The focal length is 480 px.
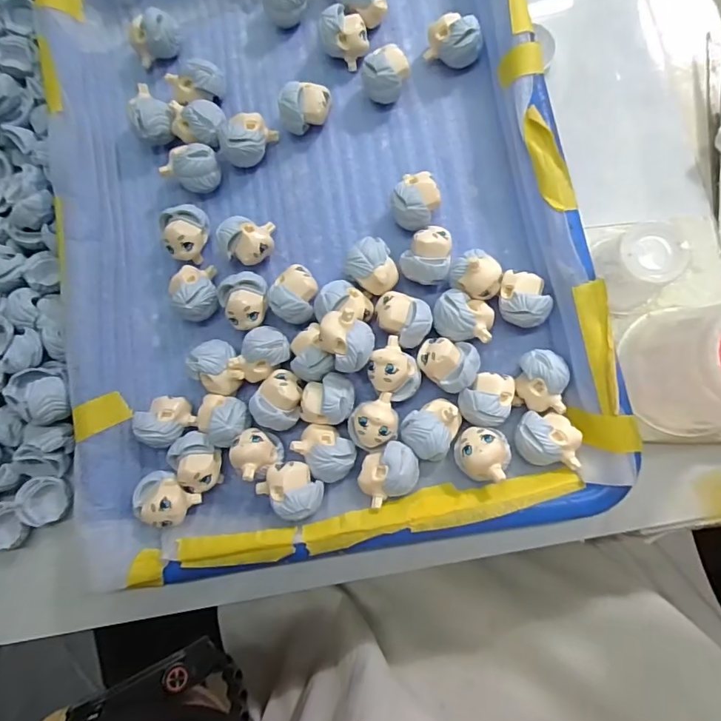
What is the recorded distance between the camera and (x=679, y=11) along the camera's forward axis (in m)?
0.239

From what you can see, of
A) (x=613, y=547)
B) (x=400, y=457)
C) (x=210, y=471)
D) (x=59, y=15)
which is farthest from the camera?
(x=613, y=547)

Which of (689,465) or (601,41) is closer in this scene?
(689,465)

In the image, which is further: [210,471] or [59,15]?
[59,15]

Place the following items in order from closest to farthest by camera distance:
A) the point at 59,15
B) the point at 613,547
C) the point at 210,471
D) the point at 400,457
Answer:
the point at 400,457
the point at 210,471
the point at 59,15
the point at 613,547

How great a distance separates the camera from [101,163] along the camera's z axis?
0.848 ft

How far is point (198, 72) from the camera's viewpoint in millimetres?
247

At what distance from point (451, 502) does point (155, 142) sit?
0.244 metres

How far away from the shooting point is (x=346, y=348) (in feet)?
0.699

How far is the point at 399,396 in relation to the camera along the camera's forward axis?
22.5cm

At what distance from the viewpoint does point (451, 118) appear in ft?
0.813

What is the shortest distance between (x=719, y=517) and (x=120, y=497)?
279 millimetres

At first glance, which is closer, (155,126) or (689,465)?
(689,465)

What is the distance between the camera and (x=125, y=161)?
277 mm

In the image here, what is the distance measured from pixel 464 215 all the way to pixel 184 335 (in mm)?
161

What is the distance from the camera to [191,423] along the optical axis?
0.243 m

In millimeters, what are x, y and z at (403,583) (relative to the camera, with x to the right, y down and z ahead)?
(28, 140, 310)

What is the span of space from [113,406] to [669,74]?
330 millimetres

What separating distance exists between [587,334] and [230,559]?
185 millimetres

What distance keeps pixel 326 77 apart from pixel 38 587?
0.310 metres

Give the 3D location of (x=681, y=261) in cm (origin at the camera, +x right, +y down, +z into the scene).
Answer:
(13.0, -4.0, 18.7)

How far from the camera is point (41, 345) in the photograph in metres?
0.251

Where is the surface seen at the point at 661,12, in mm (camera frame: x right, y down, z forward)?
(160, -185, 241)
